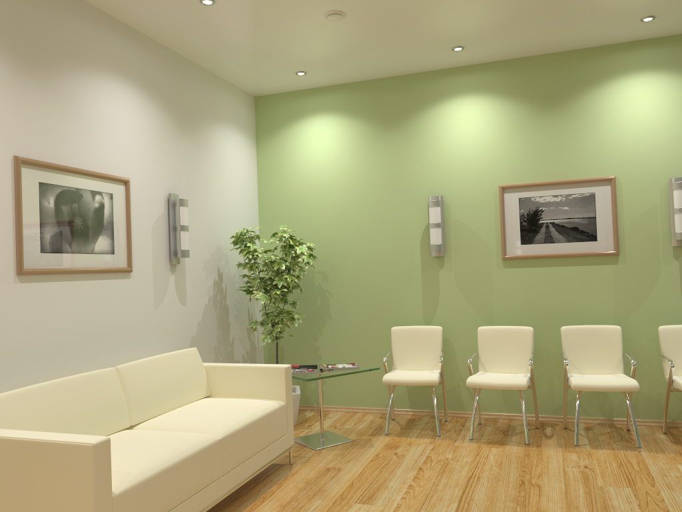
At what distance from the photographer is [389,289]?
5.88m

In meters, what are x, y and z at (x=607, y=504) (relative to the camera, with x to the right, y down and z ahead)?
(1.57, 1.47, 3.49)

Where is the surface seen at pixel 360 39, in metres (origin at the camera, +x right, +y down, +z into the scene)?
(0.16, -1.80, 4.90)

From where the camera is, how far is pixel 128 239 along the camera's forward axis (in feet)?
14.2

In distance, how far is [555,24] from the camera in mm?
4749

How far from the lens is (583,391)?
17.3ft

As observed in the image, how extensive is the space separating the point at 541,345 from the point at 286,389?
97.2 inches

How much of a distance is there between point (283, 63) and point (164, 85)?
3.68ft

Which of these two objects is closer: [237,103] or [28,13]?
[28,13]

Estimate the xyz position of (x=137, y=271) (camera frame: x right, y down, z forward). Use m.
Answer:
(-1.53, 0.12, 4.45)

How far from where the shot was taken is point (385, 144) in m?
5.91

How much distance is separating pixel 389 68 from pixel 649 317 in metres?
3.25

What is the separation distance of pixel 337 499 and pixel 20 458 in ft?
6.18

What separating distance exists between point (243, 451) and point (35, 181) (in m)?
2.10

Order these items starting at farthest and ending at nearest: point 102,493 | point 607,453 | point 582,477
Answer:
point 607,453
point 582,477
point 102,493

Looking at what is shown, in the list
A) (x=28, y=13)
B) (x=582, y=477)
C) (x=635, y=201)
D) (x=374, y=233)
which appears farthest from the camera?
(x=374, y=233)

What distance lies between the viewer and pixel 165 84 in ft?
16.0

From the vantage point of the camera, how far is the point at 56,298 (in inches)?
146

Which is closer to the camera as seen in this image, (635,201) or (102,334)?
(102,334)

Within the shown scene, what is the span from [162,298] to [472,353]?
2874mm

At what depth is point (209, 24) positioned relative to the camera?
177 inches

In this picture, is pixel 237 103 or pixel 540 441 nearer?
pixel 540 441

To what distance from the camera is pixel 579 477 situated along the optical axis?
3.94 m
